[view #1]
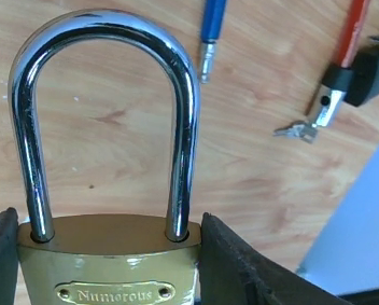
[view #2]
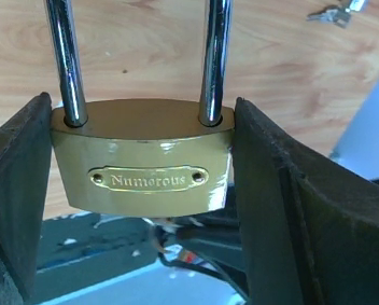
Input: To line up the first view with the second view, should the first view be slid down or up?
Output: Up
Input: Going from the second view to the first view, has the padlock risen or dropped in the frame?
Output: Dropped
